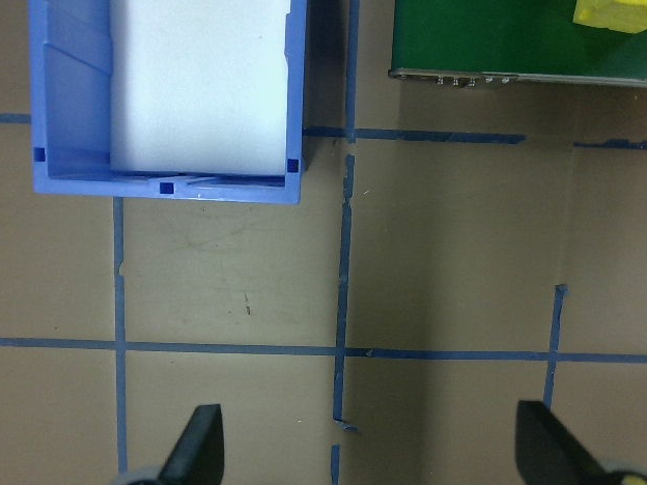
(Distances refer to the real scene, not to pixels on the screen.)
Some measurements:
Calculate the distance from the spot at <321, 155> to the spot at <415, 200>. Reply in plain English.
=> They're about 0.110 meters apart.
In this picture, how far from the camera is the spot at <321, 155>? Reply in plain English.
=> The camera is 0.503 meters from the spot at <321, 155>.
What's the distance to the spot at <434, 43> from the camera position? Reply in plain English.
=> Close to 0.418 meters.
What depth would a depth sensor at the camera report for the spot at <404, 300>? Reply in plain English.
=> About 0.528 meters.
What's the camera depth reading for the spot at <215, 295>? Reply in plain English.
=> Somewhere near 0.526 meters.
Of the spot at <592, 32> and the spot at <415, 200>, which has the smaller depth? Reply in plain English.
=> The spot at <592, 32> sits closer.
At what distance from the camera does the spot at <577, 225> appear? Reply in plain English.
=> Looks like 0.515 meters.
